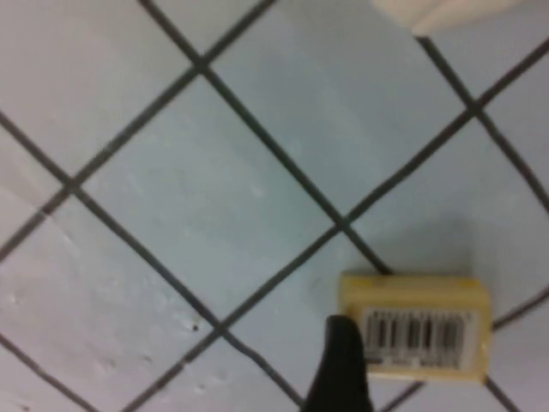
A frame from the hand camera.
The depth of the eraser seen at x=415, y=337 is 12.9 centimeters.
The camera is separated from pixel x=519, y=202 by 13.6 centimeters.
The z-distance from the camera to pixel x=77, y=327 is 13.9 centimeters.
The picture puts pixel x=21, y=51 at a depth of 11.9 centimeters.
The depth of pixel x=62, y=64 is 12.1 centimeters.
